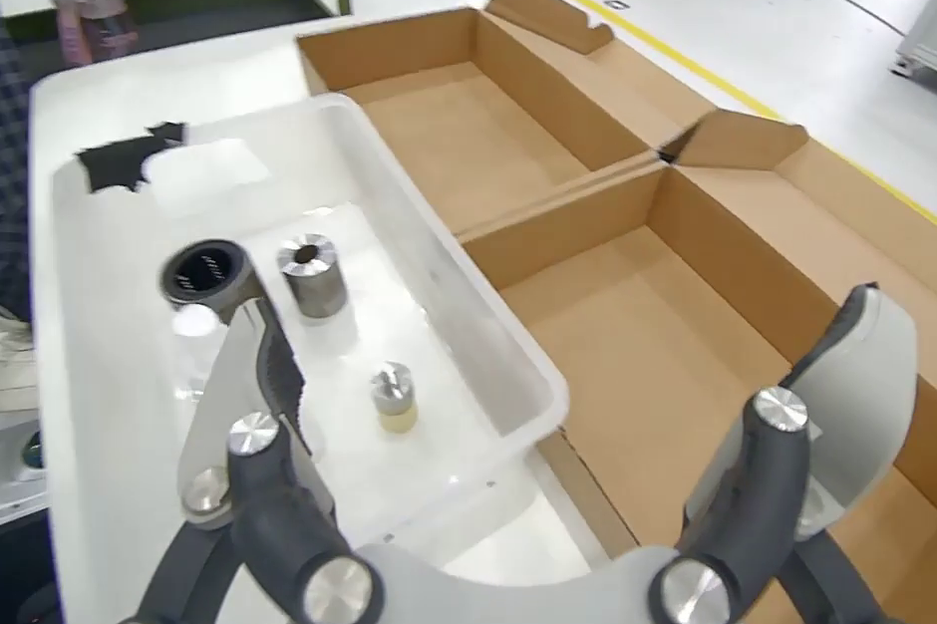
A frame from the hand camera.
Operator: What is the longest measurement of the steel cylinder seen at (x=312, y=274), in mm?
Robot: approx. 57 mm
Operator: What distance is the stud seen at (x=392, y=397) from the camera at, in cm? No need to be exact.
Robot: approx. 28 cm
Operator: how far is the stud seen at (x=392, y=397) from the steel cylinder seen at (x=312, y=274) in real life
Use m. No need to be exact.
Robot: approx. 0.10 m
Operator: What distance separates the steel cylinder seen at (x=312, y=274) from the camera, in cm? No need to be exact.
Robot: approx. 32 cm
